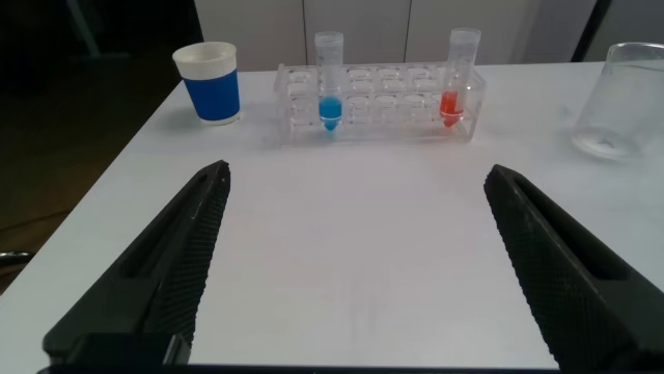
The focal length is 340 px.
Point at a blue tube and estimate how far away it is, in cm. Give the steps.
Location: (331, 94)
Endpoints: (328, 31), (328, 130)
Size in the image = 130 - 31 = 99 px
Real size ≈ 11.0 cm
Depth = focal length · real size / size in the image = 340 · 11.0 / 99 = 37.8 cm
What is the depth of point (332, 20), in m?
1.275
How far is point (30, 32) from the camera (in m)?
2.490
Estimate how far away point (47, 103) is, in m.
2.315
